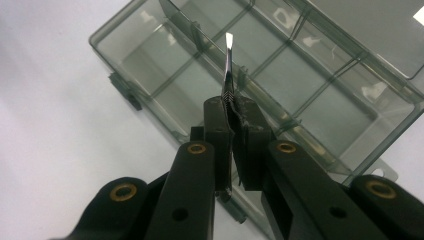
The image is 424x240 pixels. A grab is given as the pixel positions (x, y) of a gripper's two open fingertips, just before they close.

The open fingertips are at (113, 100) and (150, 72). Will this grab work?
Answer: Yes

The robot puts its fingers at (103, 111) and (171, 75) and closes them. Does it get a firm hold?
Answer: Yes

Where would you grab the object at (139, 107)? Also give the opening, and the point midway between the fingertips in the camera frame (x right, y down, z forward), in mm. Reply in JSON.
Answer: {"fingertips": [[118, 106], [155, 80]], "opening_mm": 38, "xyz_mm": [-63, -22, 183]}

